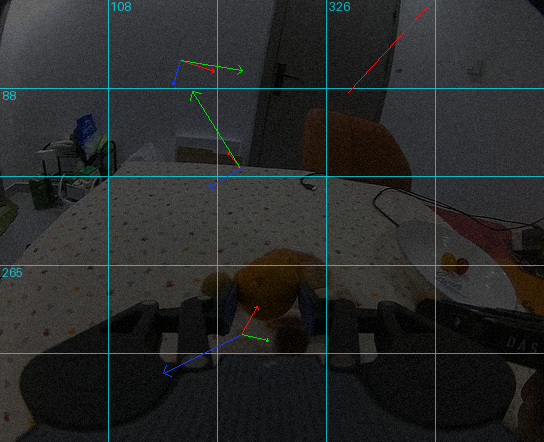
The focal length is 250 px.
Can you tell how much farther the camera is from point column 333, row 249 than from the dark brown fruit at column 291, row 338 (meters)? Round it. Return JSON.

{"answer_m": 0.13}

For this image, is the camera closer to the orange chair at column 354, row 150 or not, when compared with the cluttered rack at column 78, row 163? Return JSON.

{"answer": true}

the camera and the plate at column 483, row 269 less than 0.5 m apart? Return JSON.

{"answer": true}

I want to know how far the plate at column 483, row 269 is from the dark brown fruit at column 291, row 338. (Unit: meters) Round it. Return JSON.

{"answer_m": 0.33}

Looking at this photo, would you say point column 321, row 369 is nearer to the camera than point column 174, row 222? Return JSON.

{"answer": true}

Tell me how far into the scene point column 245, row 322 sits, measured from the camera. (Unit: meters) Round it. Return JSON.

{"answer_m": 0.19}

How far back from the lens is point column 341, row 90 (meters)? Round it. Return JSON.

{"answer_m": 1.53}

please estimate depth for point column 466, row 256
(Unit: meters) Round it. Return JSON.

{"answer_m": 0.31}

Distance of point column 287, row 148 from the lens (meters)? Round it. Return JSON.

{"answer_m": 1.71}

